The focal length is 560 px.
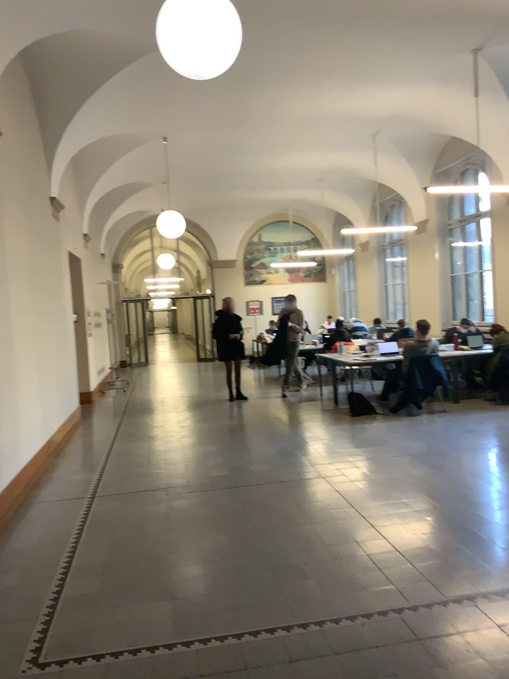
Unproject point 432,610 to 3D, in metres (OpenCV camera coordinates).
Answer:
(0.88, 1.37, 2.78)

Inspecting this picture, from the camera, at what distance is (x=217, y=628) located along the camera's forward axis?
2.72m

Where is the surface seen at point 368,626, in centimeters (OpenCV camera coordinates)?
(55, 139, 267)

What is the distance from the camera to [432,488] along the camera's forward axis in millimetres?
4500

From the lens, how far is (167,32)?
122 inches

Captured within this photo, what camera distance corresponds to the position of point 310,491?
15.2 feet

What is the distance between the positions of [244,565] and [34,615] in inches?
46.0

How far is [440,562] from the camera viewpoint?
3275 millimetres

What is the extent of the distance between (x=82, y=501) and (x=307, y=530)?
195 centimetres

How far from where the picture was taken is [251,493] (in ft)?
15.3

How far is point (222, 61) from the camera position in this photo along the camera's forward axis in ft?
10.9

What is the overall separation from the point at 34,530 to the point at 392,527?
2538 mm

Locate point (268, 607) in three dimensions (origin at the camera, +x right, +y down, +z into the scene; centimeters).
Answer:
(7, 141, 288)

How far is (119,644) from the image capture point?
2.64 metres

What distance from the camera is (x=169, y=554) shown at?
3578 mm
